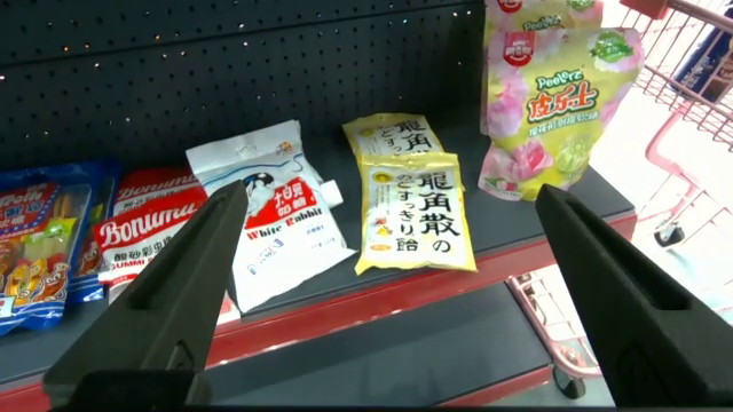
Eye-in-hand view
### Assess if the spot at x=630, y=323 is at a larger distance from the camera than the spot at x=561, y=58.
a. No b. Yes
a

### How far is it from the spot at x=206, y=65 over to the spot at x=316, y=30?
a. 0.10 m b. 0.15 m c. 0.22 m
b

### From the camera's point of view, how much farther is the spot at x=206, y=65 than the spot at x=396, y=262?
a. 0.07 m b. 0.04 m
a

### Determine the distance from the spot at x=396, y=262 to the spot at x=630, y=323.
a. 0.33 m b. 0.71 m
a

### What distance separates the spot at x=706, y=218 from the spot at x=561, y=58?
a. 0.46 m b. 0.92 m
b

